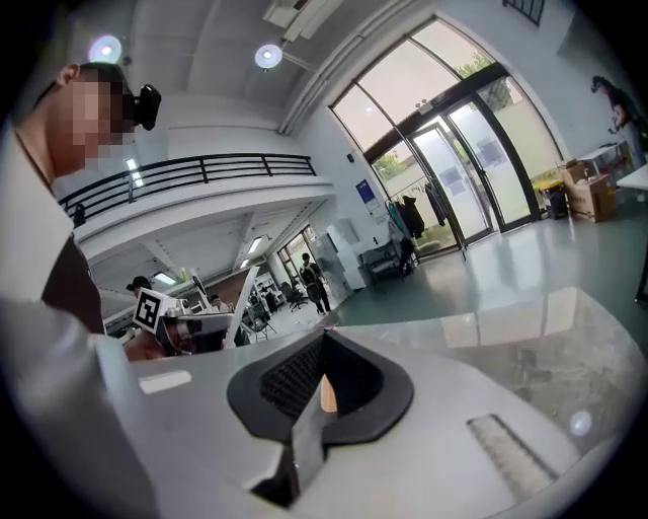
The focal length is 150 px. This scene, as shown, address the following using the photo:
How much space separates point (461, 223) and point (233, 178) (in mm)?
4473

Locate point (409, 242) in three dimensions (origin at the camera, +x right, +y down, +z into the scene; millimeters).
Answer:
(1608, -246, 2800)

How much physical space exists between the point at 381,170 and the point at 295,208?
8.073ft

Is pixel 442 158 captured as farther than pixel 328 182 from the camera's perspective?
No

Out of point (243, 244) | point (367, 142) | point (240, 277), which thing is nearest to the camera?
point (367, 142)

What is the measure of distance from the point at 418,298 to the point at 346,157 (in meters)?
3.25

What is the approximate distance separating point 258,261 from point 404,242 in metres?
4.64

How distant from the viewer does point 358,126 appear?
9.657ft

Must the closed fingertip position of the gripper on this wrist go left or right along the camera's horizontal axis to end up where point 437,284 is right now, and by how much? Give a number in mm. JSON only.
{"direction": "right", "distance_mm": 1630}

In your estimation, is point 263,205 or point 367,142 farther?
point 367,142

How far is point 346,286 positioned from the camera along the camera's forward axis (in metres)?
3.88

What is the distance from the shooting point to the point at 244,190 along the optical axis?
2.30m

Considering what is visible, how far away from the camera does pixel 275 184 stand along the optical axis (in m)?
2.67

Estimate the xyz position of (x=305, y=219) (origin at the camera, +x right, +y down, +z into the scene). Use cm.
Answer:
(-72.0, -114.1, 476.6)

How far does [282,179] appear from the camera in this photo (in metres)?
2.81

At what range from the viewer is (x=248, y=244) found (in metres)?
4.21

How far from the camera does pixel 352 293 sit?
3728mm

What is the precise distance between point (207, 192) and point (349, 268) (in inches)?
124.77

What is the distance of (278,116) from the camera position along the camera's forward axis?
350.5 cm

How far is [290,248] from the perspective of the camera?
571.8 centimetres

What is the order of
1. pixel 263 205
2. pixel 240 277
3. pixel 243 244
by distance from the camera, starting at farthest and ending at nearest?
pixel 240 277, pixel 243 244, pixel 263 205

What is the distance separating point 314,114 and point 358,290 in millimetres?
4845

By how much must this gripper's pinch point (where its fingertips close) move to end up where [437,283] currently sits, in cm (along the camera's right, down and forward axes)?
(164.9, 36.7, 187.4)

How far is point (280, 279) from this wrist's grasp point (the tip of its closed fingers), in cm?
544.9

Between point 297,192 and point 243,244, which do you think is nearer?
point 297,192

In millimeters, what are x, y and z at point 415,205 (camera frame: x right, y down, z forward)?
(1717, -979, 2682)

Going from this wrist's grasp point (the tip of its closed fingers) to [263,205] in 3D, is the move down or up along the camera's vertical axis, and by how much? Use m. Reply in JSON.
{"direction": "up", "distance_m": 0.955}
